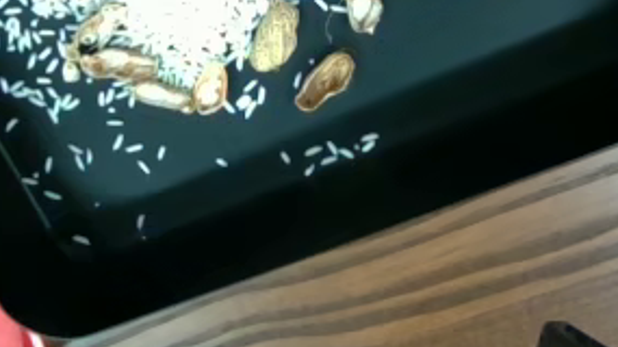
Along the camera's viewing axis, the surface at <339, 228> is 248 mm out.
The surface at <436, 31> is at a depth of 246 mm.
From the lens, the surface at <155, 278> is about 266 mm away.
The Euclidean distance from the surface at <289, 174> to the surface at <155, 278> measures 64 mm.
